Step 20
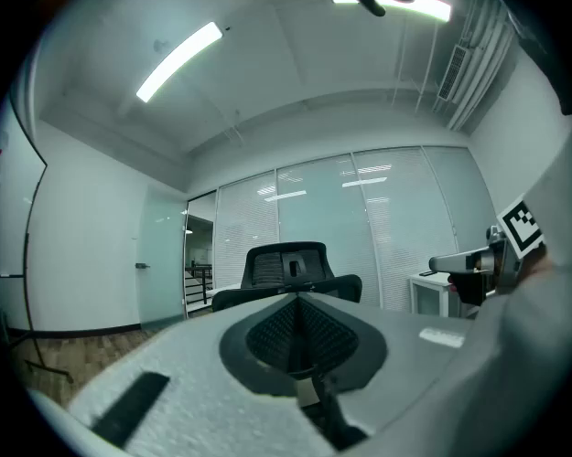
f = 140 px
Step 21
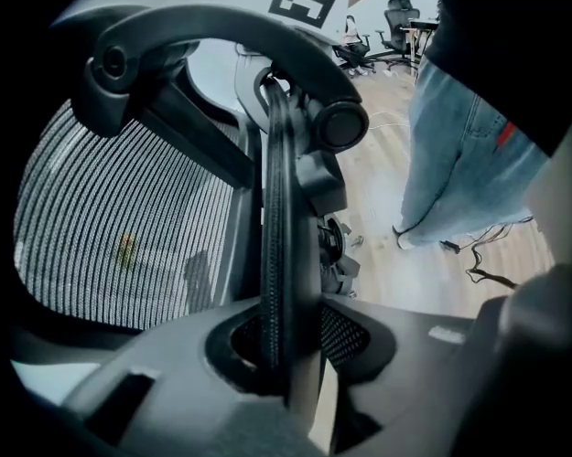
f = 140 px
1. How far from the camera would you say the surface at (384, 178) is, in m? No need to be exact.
Around 0.9 m.
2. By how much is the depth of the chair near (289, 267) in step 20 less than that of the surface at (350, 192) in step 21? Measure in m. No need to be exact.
0.7 m.
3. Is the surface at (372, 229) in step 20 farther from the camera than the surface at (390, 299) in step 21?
Yep.
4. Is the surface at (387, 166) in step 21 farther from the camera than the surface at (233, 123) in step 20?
Nope.
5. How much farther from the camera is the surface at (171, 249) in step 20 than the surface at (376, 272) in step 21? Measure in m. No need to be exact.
1.3 m.
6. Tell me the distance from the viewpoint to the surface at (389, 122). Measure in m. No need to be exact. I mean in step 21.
Around 1.0 m.
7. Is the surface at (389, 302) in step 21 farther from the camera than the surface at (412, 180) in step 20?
Nope.
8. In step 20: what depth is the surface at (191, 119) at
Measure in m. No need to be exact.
Around 1.7 m.
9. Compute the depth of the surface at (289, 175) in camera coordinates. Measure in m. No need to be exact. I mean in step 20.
Around 1.8 m.
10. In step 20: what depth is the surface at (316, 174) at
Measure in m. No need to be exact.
Around 1.7 m.
